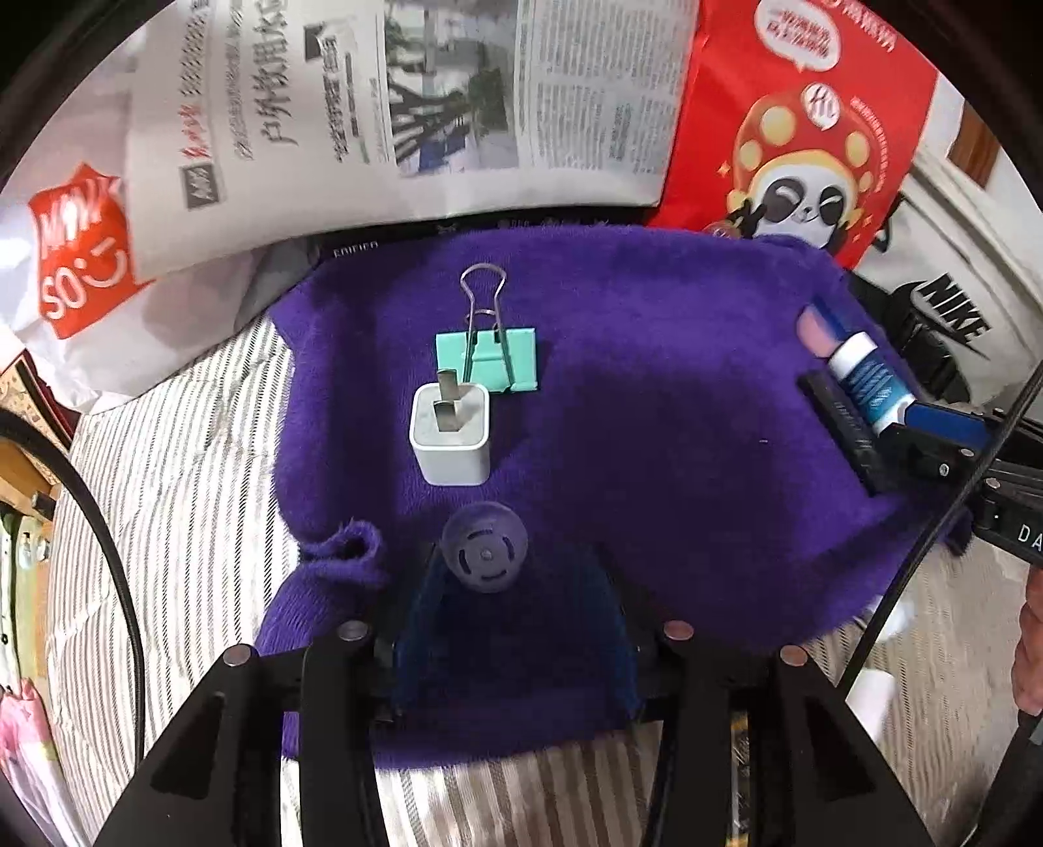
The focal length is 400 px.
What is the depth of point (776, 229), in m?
0.203
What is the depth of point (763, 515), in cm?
14.8
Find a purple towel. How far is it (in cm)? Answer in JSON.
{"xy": [668, 439], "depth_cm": 16.4}
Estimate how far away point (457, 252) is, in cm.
17.9
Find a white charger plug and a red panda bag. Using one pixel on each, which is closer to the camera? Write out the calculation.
White charger plug: pixel (450, 413), depth ≈ 12.3 cm
Red panda bag: pixel (776, 172), depth ≈ 16.7 cm
Depths: 12.3 < 16.7
Answer: white charger plug
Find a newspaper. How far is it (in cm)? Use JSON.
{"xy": [414, 133], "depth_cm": 13.2}
